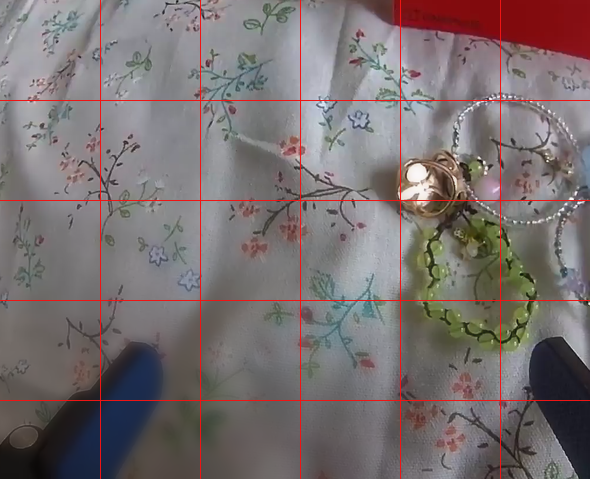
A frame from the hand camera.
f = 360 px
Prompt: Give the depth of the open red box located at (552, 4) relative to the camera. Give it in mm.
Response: I'd say 154 mm.

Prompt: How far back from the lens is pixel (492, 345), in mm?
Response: Its depth is about 144 mm.

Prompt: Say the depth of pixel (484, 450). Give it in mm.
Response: It's 132 mm away.

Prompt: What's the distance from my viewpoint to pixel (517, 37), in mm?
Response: 182 mm, roughly.

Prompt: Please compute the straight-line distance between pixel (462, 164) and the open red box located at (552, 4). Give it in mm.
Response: ~93 mm

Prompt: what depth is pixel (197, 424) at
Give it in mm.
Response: I'd estimate 153 mm.

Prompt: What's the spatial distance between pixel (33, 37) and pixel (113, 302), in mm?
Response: 289 mm

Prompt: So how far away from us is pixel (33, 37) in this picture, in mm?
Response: That's 307 mm.

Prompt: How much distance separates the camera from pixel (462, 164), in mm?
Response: I'd estimate 172 mm.

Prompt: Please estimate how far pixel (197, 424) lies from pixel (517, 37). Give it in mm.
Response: About 234 mm, straight-line.

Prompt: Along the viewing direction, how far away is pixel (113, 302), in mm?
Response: 180 mm from the camera.

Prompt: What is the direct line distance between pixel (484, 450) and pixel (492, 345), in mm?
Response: Just about 40 mm.

